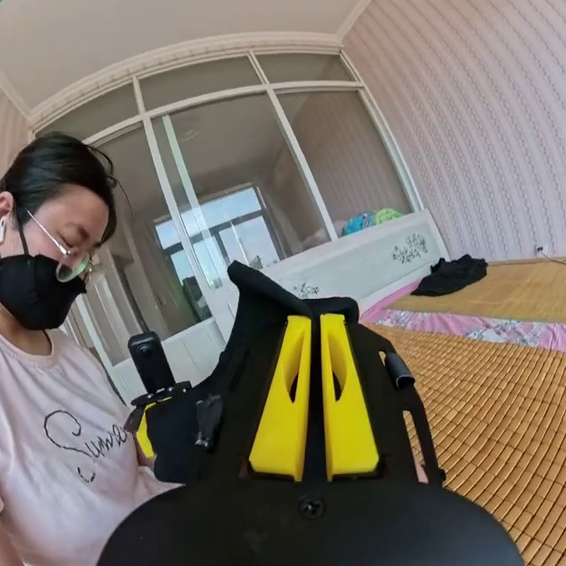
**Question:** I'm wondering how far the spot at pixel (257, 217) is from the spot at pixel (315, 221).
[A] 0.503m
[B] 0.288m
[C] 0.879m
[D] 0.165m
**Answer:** [A]

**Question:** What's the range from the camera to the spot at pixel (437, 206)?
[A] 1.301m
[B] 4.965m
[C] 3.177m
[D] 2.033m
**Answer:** [D]

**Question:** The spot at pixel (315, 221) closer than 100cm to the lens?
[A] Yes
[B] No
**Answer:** [B]

